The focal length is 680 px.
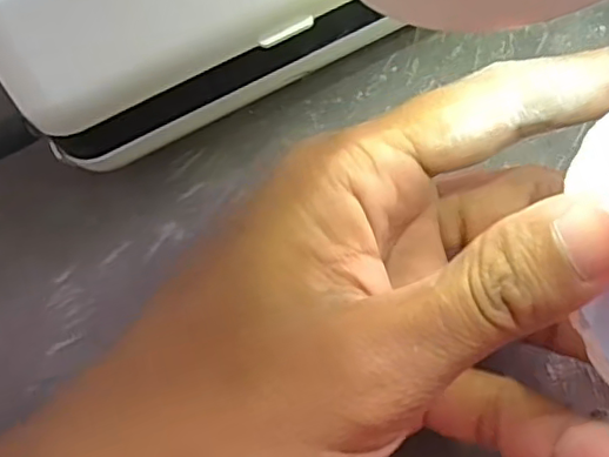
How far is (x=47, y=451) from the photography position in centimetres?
13.2

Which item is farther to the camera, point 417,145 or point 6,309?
point 6,309

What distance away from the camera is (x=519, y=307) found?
119 millimetres

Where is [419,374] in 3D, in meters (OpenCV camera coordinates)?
(0.020, 0.025, 0.119)

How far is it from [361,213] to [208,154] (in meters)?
0.09

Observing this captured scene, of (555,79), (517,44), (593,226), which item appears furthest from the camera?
(517,44)

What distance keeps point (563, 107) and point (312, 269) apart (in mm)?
62

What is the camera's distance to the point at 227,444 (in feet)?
0.38

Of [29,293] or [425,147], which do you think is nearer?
[425,147]

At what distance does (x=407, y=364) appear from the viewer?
118mm

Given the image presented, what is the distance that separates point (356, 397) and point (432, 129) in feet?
0.19

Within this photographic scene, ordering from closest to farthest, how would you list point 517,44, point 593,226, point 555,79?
1. point 593,226
2. point 555,79
3. point 517,44

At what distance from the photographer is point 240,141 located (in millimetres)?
214

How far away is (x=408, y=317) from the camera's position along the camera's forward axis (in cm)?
11.9

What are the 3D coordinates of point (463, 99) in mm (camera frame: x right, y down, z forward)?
(33, -27, 138)

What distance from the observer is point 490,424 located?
0.15m

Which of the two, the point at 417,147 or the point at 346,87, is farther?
the point at 346,87

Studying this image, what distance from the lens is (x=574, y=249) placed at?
0.11m

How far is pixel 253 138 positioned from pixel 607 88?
11.2 centimetres

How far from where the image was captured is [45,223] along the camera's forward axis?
216 millimetres

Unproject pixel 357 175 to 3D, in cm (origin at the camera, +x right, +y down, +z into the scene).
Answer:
(1.1, -1.1, 13.8)

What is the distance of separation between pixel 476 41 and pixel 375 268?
0.10m

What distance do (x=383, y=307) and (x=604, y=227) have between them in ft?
0.13
